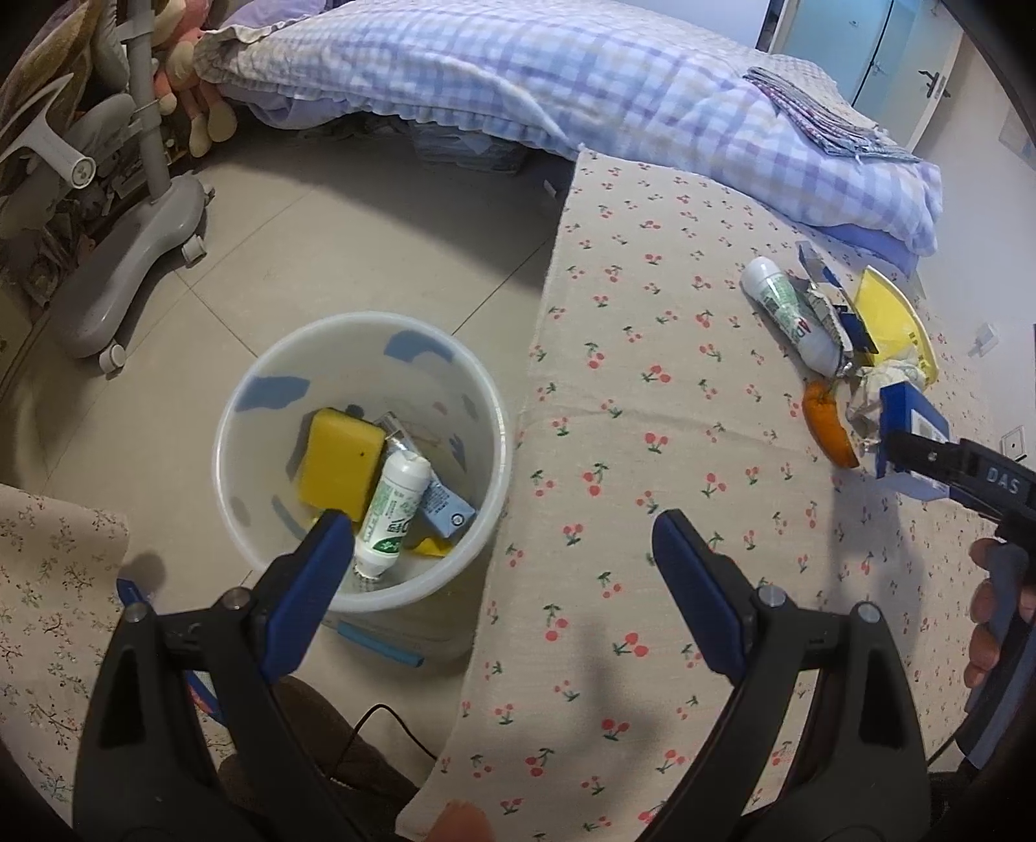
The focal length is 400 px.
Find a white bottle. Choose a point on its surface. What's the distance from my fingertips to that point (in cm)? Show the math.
Where the fingertips would meet: pixel (501, 512), depth ≈ 13.1 cm
White bottle: pixel (395, 512), depth ≈ 28.8 cm
Forward = object depth - fingertip depth = 28.8 - 13.1 = 15.7 cm
Right of the fingertips ≈ -8.1 cm
Down from the fingertips ≈ 4.4 cm
Distance = sqrt(forward^2 + right^2 + down^2) = sqrt(15.7^2 + (-8.1)^2 + 4.4^2) = 18.2 cm
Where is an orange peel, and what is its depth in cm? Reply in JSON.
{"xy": [826, 431], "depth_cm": 20.5}
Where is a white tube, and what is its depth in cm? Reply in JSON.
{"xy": [787, 315], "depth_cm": 23.3}
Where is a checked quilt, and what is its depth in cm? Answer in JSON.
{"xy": [551, 85], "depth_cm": 40.1}
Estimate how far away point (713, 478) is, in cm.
20.0
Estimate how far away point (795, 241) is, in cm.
31.3
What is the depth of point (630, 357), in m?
0.239
